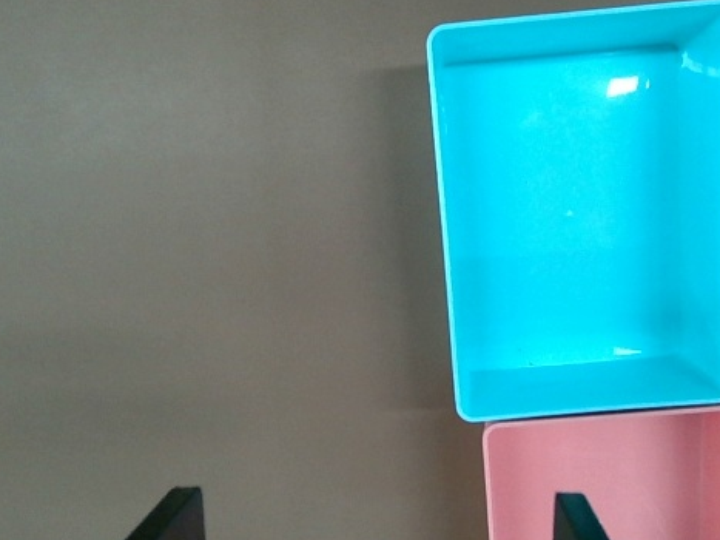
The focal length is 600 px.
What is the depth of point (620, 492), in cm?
61.2
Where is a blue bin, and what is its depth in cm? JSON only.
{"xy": [589, 130], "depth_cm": 56.3}
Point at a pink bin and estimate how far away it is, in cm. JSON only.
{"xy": [671, 479], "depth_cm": 60.9}
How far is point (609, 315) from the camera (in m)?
0.590
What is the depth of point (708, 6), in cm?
45.0
